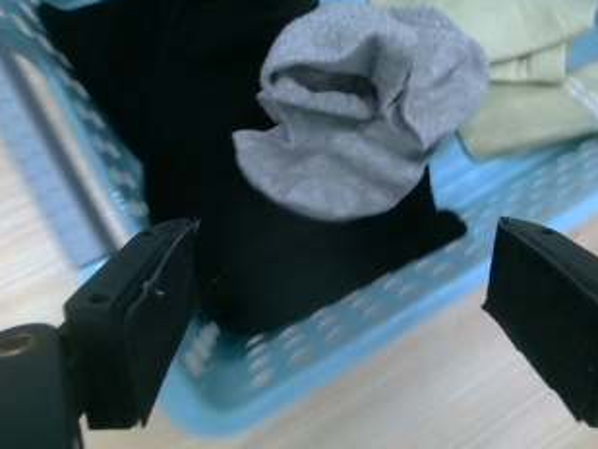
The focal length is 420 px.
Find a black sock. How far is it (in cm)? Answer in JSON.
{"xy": [211, 130], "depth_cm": 19.7}
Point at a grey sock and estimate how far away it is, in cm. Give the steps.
Position in the image: (366, 105)
Endpoints: (276, 40), (426, 163)
Span in the image = sqrt((426 - 276)^2 + (163 - 40)^2) = 194 px
Actual span: about 8.6 cm
Depth = focal length * actual span / span in the image = 420 * 8.6 / 194 = 18.6 cm
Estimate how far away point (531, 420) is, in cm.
23.1
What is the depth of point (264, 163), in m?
0.19
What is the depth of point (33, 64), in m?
0.15
